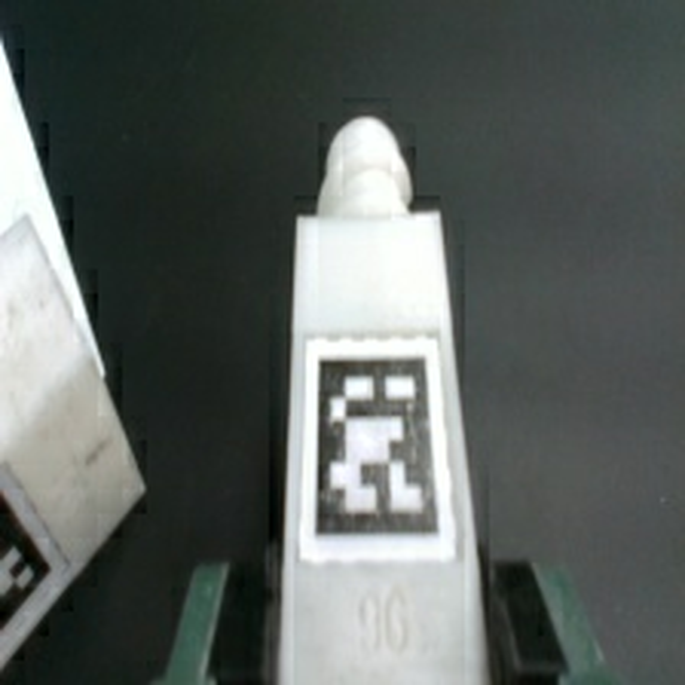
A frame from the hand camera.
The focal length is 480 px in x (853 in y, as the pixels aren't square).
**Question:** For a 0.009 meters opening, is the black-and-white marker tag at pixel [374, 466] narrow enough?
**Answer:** No.

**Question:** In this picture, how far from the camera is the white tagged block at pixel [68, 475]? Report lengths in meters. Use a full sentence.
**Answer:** The distance between the lens and the white tagged block at pixel [68, 475] is 0.097 meters.

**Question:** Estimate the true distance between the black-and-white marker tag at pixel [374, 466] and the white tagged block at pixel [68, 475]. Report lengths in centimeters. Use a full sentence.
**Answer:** The black-and-white marker tag at pixel [374, 466] and the white tagged block at pixel [68, 475] are 6.5 centimeters apart.

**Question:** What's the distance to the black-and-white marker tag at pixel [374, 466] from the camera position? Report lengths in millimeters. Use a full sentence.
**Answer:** The estimated depth of the black-and-white marker tag at pixel [374, 466] from the camera is 71 millimeters.

